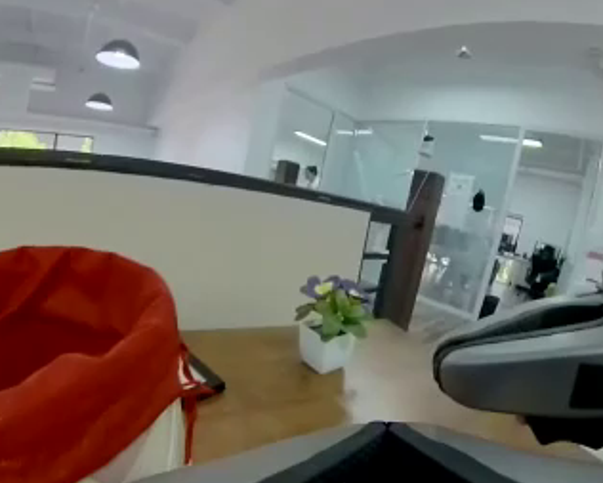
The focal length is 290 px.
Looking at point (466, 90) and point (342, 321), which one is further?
point (466, 90)

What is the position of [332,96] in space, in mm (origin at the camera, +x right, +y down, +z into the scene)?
(380, -2138, 4094)

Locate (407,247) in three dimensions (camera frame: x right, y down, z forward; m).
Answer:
(0.603, 0.025, 1.579)

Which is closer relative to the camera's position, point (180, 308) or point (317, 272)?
point (180, 308)

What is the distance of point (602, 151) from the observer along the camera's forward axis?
190.9cm

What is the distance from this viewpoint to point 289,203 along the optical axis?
84.4 centimetres

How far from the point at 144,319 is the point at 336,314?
0.926ft

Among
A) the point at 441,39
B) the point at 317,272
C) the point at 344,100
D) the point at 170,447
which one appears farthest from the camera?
the point at 344,100

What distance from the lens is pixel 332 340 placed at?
400 millimetres

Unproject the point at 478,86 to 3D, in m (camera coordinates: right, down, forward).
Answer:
(2.009, -1.984, 2.901)

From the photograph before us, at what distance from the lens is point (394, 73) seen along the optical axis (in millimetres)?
3649

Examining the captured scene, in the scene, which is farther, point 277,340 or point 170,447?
point 277,340

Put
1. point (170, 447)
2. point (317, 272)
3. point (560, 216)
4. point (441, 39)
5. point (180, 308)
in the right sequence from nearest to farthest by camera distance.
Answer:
point (170, 447) → point (180, 308) → point (317, 272) → point (441, 39) → point (560, 216)

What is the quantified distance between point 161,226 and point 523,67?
3865 millimetres

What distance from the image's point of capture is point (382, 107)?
13.059 feet

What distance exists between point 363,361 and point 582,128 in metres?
3.445

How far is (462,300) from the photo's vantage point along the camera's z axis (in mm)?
3109

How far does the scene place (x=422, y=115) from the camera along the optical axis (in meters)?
3.505

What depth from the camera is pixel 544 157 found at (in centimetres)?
267.4

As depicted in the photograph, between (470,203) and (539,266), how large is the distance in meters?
1.246

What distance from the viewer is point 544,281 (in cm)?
274.8

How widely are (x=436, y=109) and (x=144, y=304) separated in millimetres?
4061

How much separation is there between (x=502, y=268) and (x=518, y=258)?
0.252 meters
